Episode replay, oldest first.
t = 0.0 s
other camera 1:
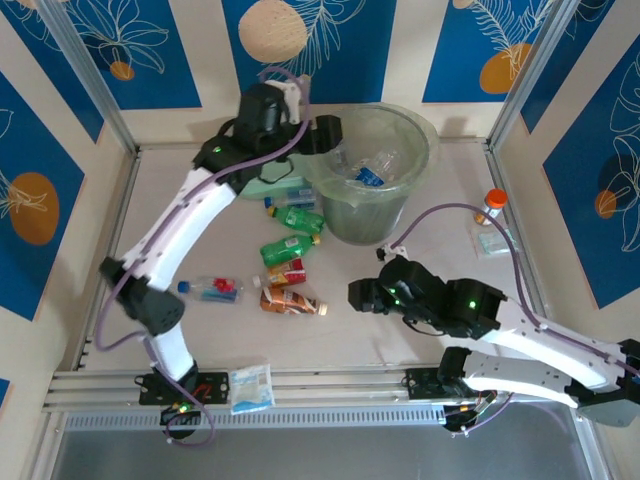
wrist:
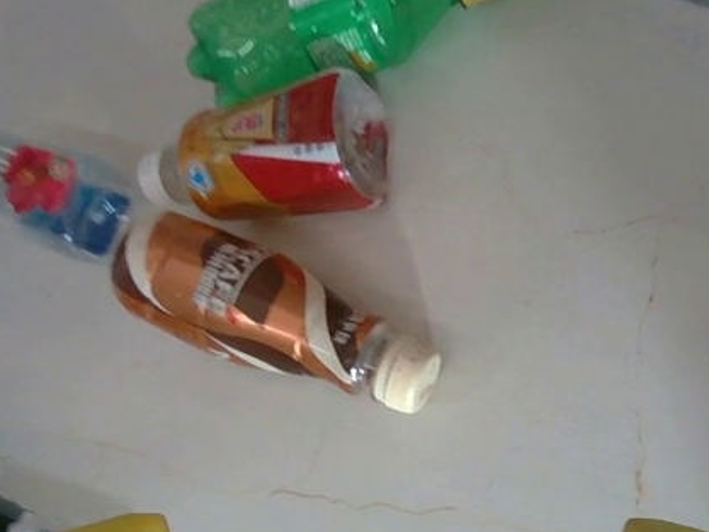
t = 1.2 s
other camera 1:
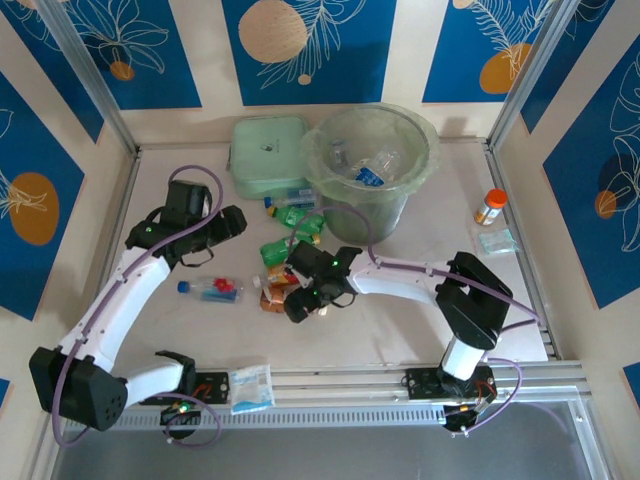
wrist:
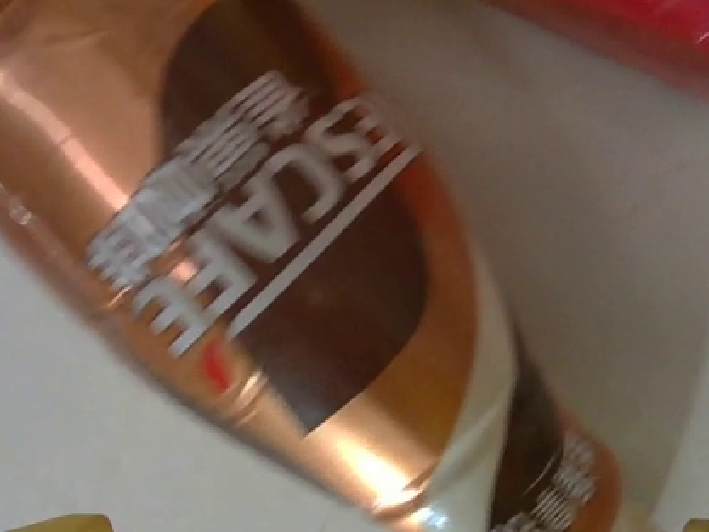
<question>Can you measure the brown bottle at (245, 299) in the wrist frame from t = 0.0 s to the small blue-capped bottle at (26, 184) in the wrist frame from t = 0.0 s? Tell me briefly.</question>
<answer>18 cm or so.</answer>
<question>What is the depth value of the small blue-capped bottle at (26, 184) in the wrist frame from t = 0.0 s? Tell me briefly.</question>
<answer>Around 40 cm.</answer>
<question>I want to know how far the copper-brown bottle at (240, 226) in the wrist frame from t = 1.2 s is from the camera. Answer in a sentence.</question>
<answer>I'd say 8 cm.</answer>
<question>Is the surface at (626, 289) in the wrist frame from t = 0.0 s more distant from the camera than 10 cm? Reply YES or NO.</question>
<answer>YES.</answer>
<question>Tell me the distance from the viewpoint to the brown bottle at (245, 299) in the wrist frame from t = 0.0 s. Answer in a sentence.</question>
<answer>It's roughly 30 cm from the lens.</answer>
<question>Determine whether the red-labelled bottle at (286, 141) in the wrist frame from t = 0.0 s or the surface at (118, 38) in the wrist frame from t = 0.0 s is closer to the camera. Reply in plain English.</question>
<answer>Looks like the red-labelled bottle at (286, 141) in the wrist frame from t = 0.0 s.</answer>
